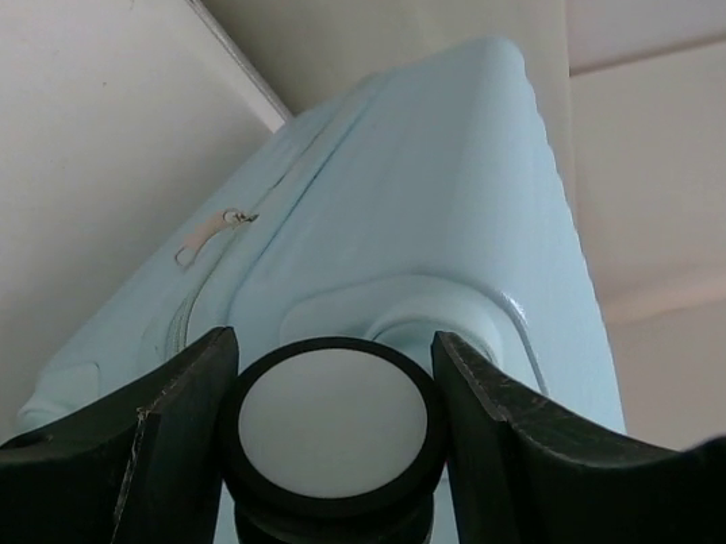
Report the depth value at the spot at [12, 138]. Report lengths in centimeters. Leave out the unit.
30
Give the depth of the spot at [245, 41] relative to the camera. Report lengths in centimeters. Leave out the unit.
58
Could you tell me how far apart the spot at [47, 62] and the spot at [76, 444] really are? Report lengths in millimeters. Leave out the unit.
348
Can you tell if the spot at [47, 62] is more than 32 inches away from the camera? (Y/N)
N
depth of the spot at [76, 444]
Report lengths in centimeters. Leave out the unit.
7
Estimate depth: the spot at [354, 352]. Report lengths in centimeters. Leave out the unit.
14
